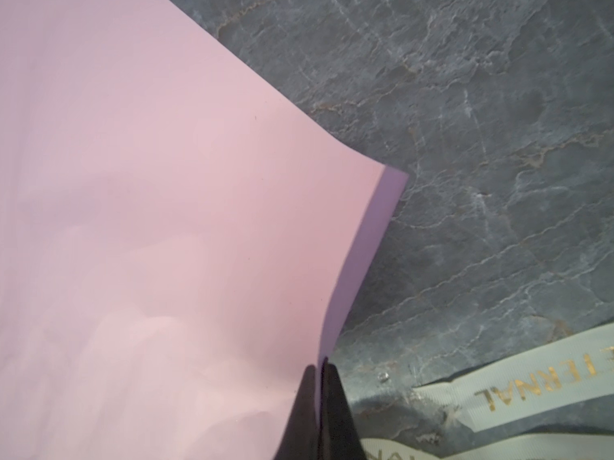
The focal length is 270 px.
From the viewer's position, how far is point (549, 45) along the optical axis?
0.368ft

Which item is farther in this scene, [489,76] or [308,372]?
[489,76]

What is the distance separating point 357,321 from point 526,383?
0.076 m

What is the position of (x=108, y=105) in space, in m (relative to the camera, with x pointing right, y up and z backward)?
(-0.101, 0.060, -0.143)

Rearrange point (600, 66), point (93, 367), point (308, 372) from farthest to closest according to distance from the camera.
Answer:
point (93, 367) → point (600, 66) → point (308, 372)

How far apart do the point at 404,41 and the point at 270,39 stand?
0.212 ft

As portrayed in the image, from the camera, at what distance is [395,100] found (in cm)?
12.4

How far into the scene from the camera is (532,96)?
0.373 ft

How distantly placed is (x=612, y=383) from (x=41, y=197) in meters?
0.275

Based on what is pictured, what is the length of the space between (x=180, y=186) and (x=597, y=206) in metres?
0.186

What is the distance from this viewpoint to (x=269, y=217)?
0.432 ft

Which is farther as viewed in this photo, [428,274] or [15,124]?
[15,124]

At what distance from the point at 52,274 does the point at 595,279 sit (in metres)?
0.250

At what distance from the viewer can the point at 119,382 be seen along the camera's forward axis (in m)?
0.133

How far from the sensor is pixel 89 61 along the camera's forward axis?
14.6cm

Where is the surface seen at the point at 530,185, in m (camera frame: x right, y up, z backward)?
(0.098, 0.018, -0.115)

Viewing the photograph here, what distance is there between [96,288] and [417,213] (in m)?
0.156

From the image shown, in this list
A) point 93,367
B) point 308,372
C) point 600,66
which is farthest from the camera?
point 93,367

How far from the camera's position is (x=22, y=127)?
15.0 centimetres

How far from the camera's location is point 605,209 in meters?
0.109

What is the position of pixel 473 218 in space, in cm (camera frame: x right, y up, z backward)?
(7.5, 0.5, -11.9)

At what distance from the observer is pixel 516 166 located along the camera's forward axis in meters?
0.115

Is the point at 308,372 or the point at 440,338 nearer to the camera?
the point at 308,372
